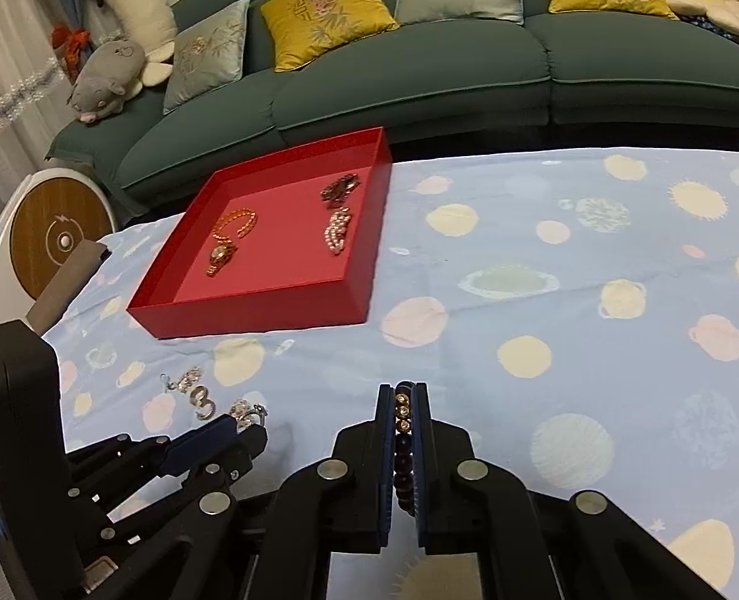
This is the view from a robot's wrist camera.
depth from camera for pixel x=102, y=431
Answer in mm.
About 303 mm.

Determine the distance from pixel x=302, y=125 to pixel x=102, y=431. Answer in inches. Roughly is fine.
Estimated: 34 in.

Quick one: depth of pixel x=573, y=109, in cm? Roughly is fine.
77 cm from the camera.

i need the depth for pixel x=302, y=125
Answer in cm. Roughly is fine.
The depth is 92 cm.

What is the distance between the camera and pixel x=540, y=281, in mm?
It's about 264 mm away.

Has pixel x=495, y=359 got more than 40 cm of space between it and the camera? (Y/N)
N

